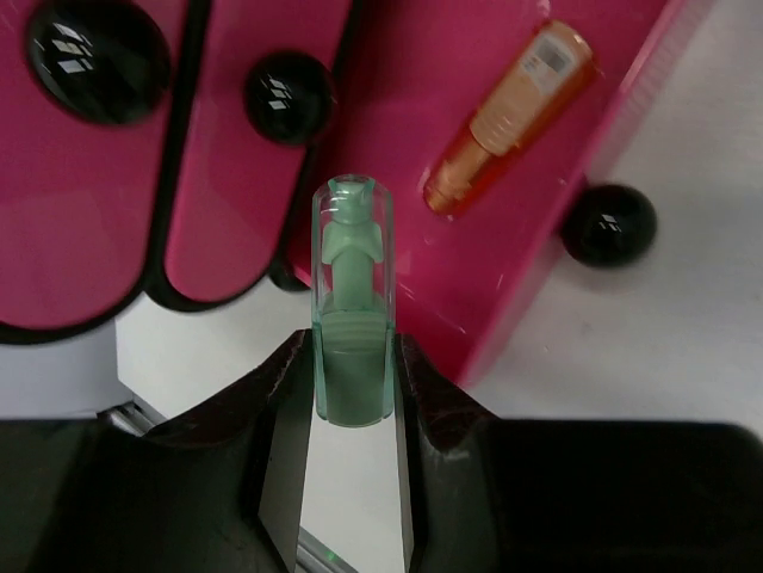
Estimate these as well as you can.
Query: What is the separation between the fingertips and the green stick at pixel [352, 299]? A rough figure will do.
Result: About 2 centimeters
Query: Distance from the jaw tips to the orange tube at pixel [506, 119] along the approach axis? A rough figure will do.
Result: About 8 centimeters
Query: Do we move right or left to line up with the orange tube at pixel [506, 119]?
Result: Right
